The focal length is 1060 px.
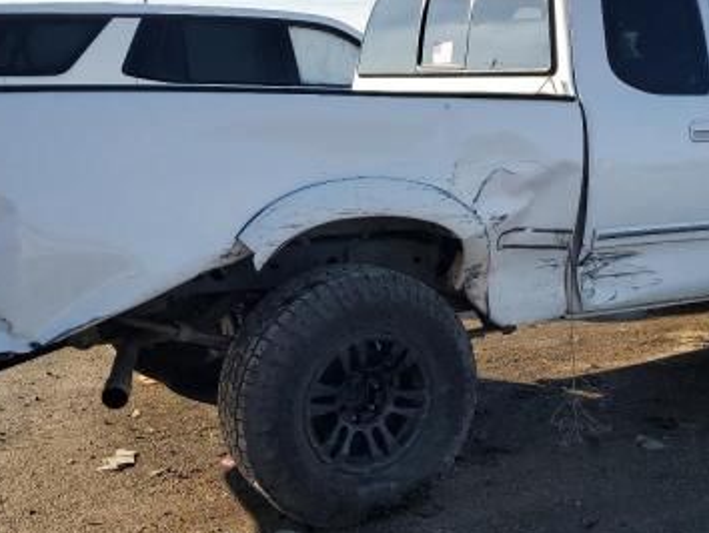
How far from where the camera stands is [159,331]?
12.7ft

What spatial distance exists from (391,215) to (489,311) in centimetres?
64

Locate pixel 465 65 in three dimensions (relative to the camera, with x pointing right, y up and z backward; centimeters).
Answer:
(52, 93, -490)

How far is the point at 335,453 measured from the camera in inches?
147

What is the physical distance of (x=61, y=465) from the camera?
14.7 ft

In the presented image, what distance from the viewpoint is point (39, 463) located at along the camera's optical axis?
4.49m

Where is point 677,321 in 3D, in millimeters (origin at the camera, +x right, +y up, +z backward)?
(2140, -364, -6870)

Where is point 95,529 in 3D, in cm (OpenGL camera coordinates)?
(-93, -95, -385)

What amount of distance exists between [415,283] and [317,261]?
1.37 feet

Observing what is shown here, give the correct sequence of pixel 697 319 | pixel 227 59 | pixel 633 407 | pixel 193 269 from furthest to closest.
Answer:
pixel 227 59, pixel 697 319, pixel 633 407, pixel 193 269

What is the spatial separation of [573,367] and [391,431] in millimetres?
2189

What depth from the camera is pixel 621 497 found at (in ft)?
13.0

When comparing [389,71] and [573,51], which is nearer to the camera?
[573,51]

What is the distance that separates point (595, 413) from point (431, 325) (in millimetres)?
1539

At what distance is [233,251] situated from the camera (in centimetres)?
353

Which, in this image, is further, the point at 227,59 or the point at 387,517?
the point at 227,59

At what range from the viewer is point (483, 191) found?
3.90m

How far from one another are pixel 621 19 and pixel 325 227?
165 cm

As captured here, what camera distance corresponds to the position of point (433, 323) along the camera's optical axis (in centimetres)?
381

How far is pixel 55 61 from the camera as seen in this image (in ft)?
28.0

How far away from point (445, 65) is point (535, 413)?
172 centimetres

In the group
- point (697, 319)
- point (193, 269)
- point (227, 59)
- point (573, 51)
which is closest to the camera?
point (193, 269)

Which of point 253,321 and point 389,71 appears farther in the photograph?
point 389,71
